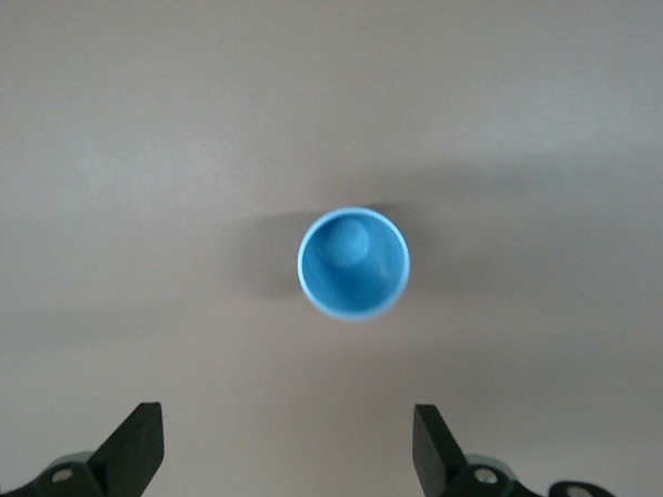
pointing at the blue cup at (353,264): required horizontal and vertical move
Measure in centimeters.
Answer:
right: 5, then up: 5
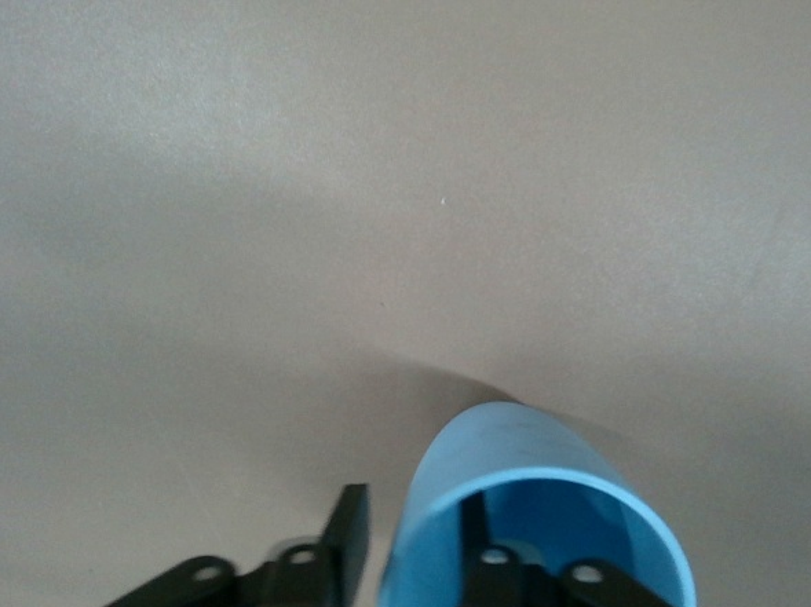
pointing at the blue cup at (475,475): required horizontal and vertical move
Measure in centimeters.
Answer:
right: 2, then up: 3
